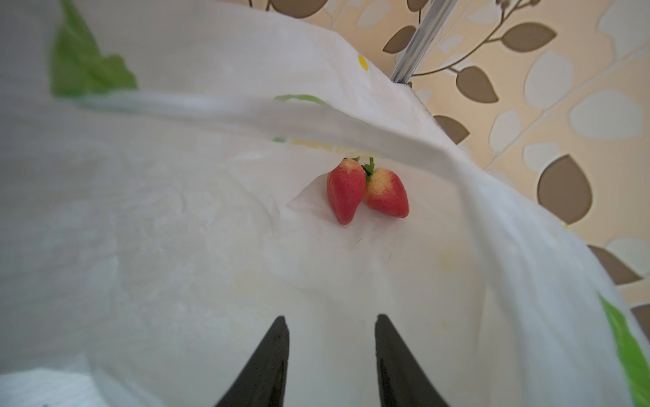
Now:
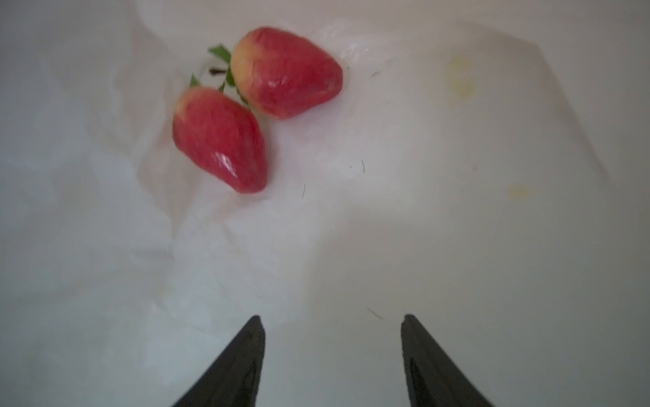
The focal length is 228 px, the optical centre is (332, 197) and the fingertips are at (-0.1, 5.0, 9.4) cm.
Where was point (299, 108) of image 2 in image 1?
[381, 210]
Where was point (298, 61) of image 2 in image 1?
[398, 199]
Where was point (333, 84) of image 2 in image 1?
[401, 215]
